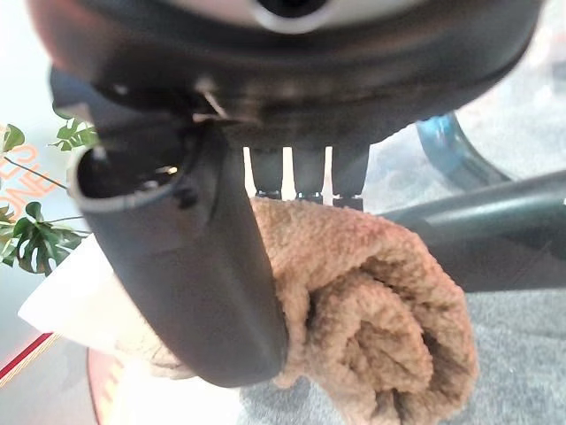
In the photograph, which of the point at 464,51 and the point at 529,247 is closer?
the point at 464,51

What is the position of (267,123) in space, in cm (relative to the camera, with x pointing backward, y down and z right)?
(-6.1, -2.3, -0.4)

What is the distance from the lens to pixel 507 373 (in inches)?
14.06

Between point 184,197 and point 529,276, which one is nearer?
point 184,197

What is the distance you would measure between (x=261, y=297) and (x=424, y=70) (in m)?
0.061

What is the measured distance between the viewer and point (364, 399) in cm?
7.7

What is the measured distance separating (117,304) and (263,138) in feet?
0.878

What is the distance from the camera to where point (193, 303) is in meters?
0.062

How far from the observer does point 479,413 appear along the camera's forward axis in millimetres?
345

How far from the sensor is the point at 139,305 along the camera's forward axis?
62mm

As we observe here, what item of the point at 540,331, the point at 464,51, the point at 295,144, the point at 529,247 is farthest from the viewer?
the point at 540,331

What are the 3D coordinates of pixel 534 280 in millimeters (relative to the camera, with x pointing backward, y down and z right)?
(-163, 36, 153)

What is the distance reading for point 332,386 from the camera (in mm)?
77

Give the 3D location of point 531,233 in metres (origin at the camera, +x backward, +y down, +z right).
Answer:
(-0.151, 0.006, 0.140)

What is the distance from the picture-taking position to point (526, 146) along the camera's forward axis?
1.967 feet

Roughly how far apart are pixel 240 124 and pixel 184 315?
0.047m

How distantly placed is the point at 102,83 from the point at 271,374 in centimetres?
8.2

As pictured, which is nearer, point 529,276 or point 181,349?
point 181,349

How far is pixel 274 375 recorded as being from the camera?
0.263 ft

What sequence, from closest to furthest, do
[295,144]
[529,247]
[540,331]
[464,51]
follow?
[464,51] → [295,144] → [529,247] → [540,331]

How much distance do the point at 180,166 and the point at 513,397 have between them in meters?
0.483

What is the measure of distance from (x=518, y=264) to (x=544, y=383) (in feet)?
0.998

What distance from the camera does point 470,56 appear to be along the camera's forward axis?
45 millimetres
